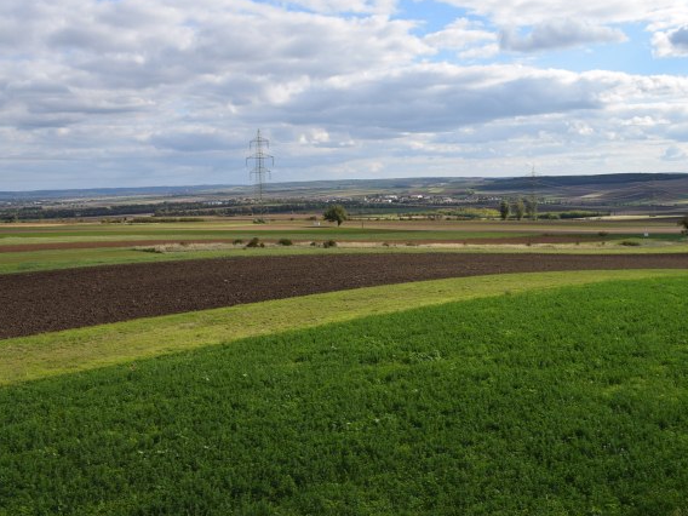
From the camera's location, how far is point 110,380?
17.7 m

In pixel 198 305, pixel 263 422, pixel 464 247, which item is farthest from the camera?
pixel 464 247

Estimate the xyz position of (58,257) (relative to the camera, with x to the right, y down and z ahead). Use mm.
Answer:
(-24789, -41, 59394)

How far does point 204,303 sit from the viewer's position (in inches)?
1219

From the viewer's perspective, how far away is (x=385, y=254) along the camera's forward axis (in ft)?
185

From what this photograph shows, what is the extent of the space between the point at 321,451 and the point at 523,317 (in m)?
11.7

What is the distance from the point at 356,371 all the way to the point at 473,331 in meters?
5.23

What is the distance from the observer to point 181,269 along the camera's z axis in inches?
1792

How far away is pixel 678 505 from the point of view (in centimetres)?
1158

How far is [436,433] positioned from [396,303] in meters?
14.0

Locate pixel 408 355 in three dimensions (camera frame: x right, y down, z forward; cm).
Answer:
(188, 282, 1884)

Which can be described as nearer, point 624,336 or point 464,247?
point 624,336

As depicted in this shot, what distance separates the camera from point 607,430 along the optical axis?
1414cm

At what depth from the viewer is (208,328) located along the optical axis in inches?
968

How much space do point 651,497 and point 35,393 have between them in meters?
14.3

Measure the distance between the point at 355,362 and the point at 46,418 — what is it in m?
7.68

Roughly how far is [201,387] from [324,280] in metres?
21.4

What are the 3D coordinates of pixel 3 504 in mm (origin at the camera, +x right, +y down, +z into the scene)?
(-6031, 4381, 12155)

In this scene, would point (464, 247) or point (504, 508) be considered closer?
point (504, 508)

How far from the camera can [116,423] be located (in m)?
15.0

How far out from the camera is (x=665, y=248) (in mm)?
68744

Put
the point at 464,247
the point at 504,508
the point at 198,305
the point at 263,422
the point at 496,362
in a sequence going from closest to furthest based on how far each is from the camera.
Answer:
the point at 504,508
the point at 263,422
the point at 496,362
the point at 198,305
the point at 464,247
